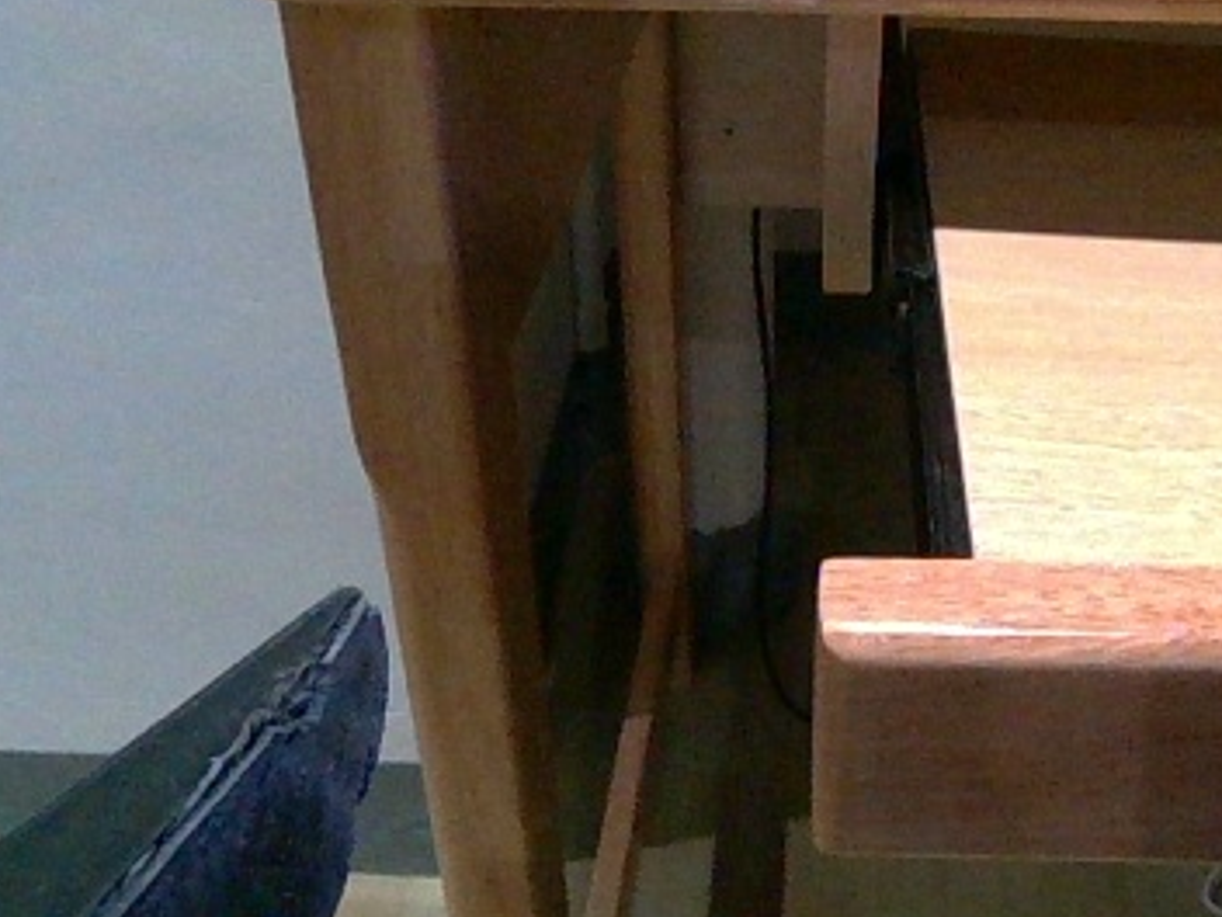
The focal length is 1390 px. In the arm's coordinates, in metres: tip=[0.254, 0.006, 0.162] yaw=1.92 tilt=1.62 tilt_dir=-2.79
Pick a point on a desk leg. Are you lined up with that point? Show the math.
Desk leg: pixel (449, 126)
Spot straight below the gripper: below the image
Error right in the image ≈ -0.096 m
Error up in the image ≈ 0.250 m
Image right, in the arm's axes = (cos(yaw), sin(yaw)) = (cos(1.92), sin(1.92)) = (-0.342, 0.940)
Image up, in the arm's axes = (-sin(yaw), cos(yaw)) = (-0.940, -0.342)
Move = error right × image right + error up × image up = -0.096 × (-0.342, 0.940) + 0.250 × (-0.940, -0.342) = (-0.202, -0.176) m
New position = tip + move = (0.254, 0.006) + (-0.202, -0.176) = (0.052, -0.170) m
Length of the move = √((-0.202)² + (-0.176)²) = 0.268 m
Lined up (within 0.02 m)? 0.268 ≥ 0.02, so no
